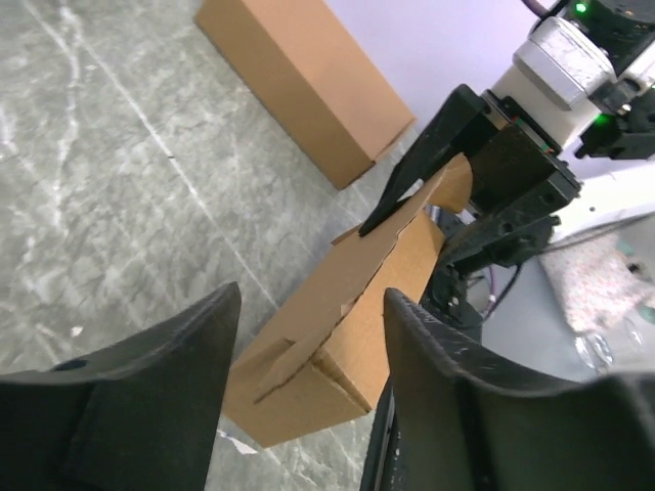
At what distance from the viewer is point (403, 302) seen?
0.124 metres

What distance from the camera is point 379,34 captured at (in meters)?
0.668

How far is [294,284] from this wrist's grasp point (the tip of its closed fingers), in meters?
0.240

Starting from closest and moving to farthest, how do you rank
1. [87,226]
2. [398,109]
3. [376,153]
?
[87,226]
[376,153]
[398,109]

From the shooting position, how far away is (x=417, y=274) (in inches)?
10.11

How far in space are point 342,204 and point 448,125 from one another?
23.7cm

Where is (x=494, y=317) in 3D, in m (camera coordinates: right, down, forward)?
(0.264, 0.109, 0.624)

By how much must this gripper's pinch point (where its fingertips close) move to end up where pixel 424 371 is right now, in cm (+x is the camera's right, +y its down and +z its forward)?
(2.8, 1.0, -6.1)

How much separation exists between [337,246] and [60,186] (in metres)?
0.210

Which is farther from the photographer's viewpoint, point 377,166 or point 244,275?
point 377,166

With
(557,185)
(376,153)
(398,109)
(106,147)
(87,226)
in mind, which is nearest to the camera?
(557,185)

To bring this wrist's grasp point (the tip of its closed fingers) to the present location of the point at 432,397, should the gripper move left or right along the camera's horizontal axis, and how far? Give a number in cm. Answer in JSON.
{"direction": "right", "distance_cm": 2.8}

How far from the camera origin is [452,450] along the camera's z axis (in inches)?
2.71

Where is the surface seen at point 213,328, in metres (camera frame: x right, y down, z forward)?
(-0.033, 0.024, 0.118)

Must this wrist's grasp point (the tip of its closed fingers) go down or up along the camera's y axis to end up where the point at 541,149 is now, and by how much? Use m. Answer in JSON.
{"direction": "up", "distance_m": 0.078}

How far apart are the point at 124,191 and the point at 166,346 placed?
0.266 meters

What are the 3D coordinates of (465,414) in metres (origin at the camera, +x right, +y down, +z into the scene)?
(0.022, 0.026, 0.063)

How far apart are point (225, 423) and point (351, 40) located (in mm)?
510

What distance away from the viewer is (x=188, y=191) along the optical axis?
353 mm

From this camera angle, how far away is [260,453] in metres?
0.296

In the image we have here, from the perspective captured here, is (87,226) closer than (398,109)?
Yes

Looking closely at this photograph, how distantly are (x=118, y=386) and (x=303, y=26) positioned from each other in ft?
1.674

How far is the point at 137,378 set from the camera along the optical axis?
72 mm

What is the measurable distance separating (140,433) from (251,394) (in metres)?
0.151

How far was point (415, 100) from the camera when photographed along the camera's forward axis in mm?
731

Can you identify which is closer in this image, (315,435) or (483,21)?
(315,435)

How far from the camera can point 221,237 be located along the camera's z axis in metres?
0.354
